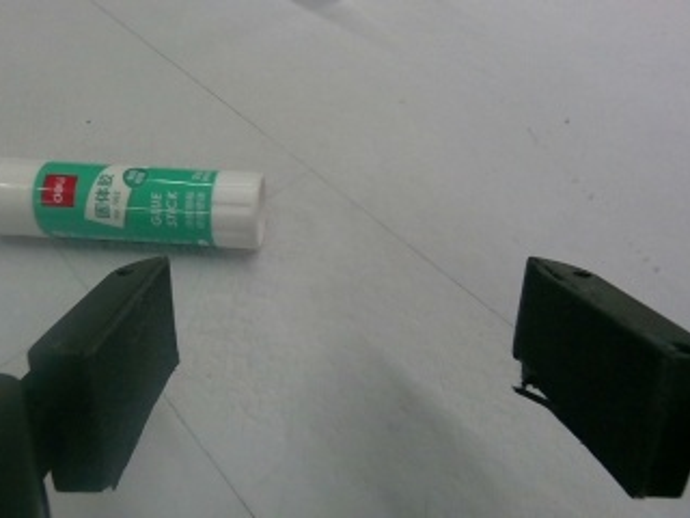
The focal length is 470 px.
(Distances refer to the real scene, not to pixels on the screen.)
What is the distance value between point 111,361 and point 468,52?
23.3 centimetres

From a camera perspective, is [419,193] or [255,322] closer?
[255,322]

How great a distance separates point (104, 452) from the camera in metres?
0.064

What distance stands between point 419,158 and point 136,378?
0.148 metres

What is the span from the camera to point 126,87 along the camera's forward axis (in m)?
0.207

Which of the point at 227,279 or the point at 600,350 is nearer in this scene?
the point at 600,350

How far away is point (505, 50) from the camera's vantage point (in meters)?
0.247

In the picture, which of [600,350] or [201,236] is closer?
[600,350]

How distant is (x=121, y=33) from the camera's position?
232mm

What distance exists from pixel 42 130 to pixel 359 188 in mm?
136

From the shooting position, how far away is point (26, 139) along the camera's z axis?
18.3 cm

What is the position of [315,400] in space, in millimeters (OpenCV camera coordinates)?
(-9, 40, 133)

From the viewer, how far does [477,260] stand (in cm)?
16.7

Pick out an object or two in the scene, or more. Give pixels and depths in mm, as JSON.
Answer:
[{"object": "glue stick", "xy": [111, 203], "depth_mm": 138}]

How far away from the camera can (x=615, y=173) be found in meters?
0.199

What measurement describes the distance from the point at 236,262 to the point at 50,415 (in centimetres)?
9.8

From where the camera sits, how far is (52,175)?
0.138 metres

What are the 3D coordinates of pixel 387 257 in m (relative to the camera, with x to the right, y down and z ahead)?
(0.014, 0.000, 0.164)
